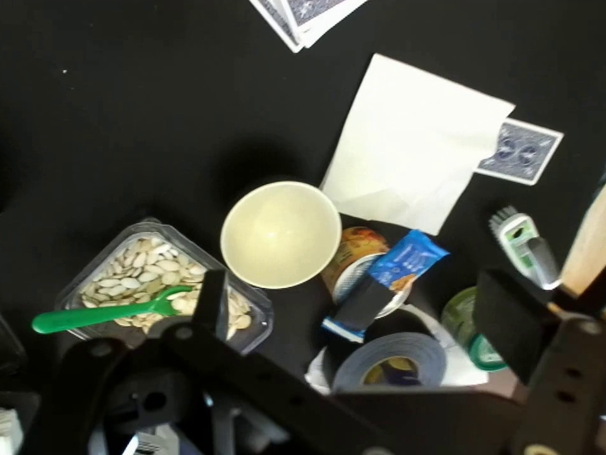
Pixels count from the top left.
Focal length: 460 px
The actual distance between the pale seeds at x=138, y=273 and the round tub at x=355, y=251 is close to 21.8cm.
The pale seeds at x=138, y=273 sits 43.5cm from the camera.
Looking through the camera, the round tub at x=355, y=251 is about 48.2cm away.
Relative to the camera, the green spoon at x=113, y=313 sits at a depth of 41.4cm.
